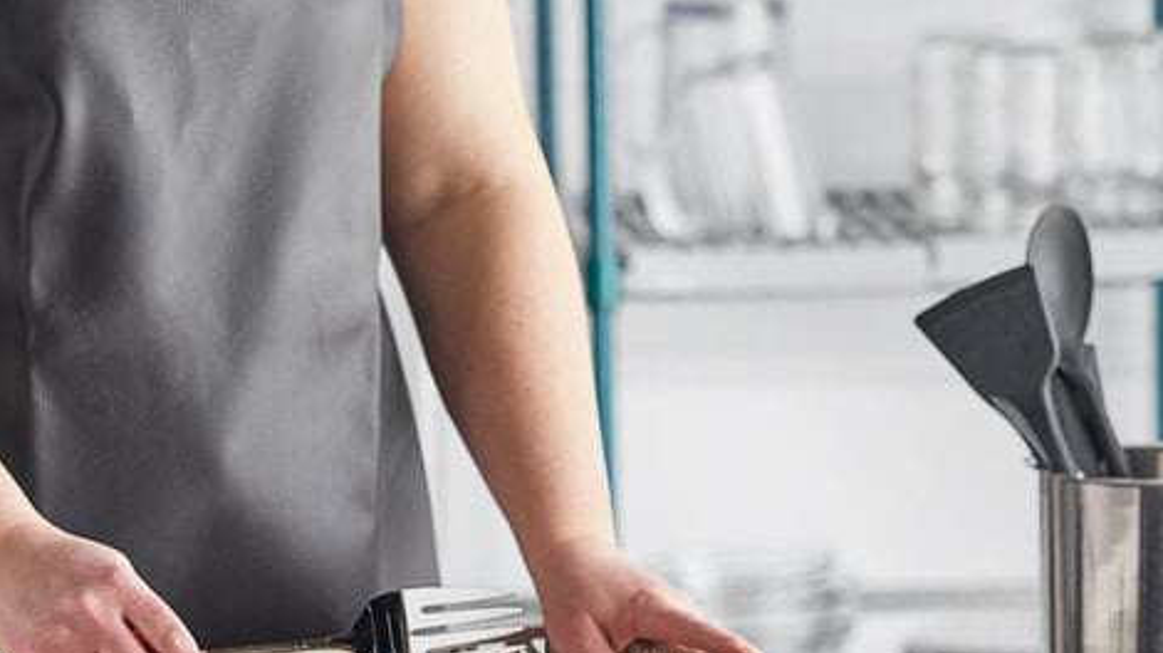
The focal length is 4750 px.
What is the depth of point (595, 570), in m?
2.731
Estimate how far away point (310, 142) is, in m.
2.878
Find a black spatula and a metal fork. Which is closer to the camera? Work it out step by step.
Black spatula: at (1005, 354), depth ≈ 294.5 cm
Metal fork: at (394, 634), depth ≈ 266.9 cm
Compare the depths: 266.9 < 294.5
Closer: metal fork
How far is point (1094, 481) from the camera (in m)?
2.919
